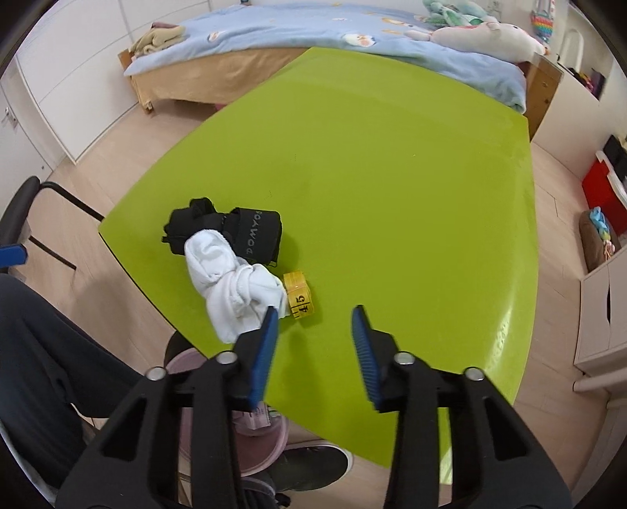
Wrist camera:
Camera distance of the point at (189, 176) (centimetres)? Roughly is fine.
In camera coordinates, the point at (189, 176) has a depth of 22 centimetres.

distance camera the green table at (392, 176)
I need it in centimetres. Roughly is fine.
The estimated depth of the green table at (392, 176) from the camera is 20 centimetres.

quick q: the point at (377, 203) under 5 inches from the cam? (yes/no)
no

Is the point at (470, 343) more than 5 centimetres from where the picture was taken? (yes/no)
yes

